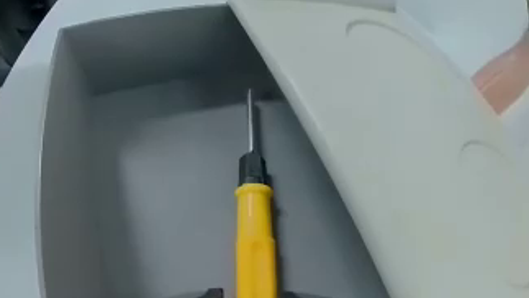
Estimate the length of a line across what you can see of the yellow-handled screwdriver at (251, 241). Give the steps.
Actual size ≈ 2.0 cm
Opposite edges: (236, 242), (276, 240)
Size in pixels = √((276 − 236)² + (242 − 240)²) = 40 px
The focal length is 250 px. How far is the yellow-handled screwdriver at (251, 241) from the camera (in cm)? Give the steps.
Depth = focal length × actual size / size in pixels = 250 × 2.0 / 40 = 12.5 cm
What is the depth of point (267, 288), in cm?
11.2
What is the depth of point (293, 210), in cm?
13.9
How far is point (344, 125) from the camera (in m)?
0.096
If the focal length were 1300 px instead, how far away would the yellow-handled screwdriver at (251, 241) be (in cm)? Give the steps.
Depth = focal length × actual size / size in pixels = 1300 × 2.0 / 40 = 65.0 cm
